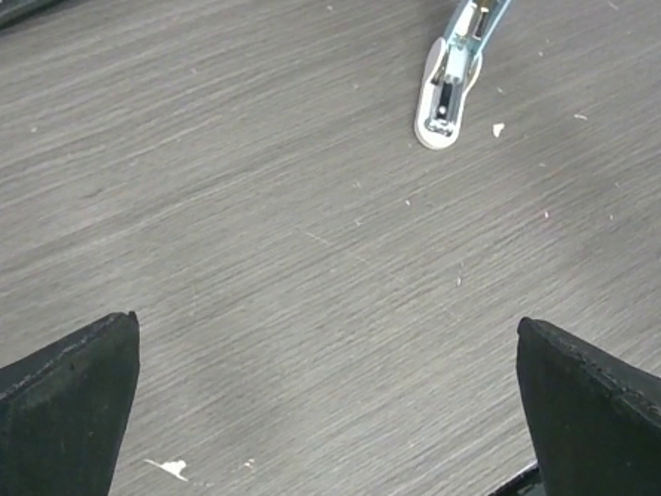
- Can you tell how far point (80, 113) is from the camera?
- That's 346 millimeters.
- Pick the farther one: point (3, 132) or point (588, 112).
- It would be point (588, 112).
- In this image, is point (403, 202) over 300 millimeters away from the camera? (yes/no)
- Yes.
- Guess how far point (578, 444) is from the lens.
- I'd estimate 110 millimeters.
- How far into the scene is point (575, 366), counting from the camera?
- Its depth is about 112 millimeters.
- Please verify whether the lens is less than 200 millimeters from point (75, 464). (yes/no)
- Yes.
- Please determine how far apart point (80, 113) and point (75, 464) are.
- My estimate is 272 millimeters.
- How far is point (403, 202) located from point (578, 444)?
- The distance is about 281 millimeters.
